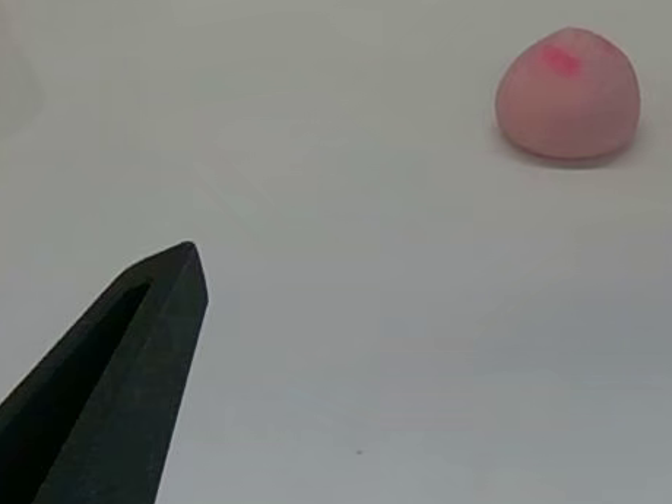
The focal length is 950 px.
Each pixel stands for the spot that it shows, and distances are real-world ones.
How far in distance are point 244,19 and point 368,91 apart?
10.9 centimetres

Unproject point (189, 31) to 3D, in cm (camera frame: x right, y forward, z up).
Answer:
(-7.7, 53.6, 11.9)

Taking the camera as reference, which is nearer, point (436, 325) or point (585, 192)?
point (436, 325)

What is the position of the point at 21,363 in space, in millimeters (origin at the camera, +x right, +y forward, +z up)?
(-109, 349, -40)

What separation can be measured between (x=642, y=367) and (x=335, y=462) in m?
0.110

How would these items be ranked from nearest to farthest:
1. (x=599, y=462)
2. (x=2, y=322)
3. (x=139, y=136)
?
(x=599, y=462)
(x=2, y=322)
(x=139, y=136)

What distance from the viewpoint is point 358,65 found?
49.4cm

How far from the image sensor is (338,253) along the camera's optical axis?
1.246 feet

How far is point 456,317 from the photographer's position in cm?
34.5

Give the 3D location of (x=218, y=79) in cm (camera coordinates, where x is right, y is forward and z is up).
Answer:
(-5.7, 49.4, 8.6)

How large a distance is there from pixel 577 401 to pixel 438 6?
0.299 metres

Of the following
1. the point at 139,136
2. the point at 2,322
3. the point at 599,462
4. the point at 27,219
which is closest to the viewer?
the point at 599,462

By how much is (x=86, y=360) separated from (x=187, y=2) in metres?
0.490

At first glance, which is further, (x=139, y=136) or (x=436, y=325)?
(x=139, y=136)

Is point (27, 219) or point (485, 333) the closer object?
point (485, 333)

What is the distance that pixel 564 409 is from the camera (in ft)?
1.000

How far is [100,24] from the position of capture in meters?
0.553

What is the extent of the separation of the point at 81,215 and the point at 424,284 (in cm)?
15.2

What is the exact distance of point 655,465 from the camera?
0.931 feet

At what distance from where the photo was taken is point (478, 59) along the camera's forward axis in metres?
0.489

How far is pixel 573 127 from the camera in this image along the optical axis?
1.302 ft

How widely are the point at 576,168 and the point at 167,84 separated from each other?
213 millimetres

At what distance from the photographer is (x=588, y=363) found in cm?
32.0
